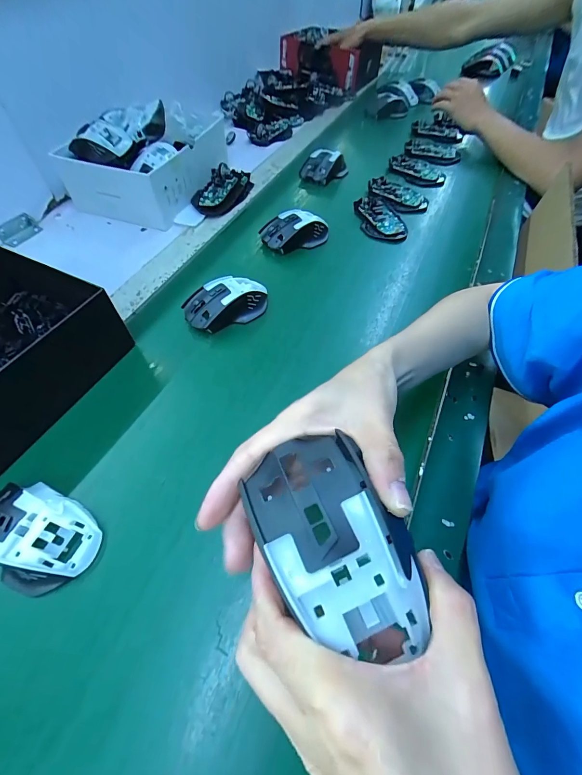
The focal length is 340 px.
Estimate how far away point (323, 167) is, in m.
0.65
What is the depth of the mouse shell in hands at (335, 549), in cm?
15.9
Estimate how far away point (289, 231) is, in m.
0.52
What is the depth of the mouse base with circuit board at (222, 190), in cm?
62.1
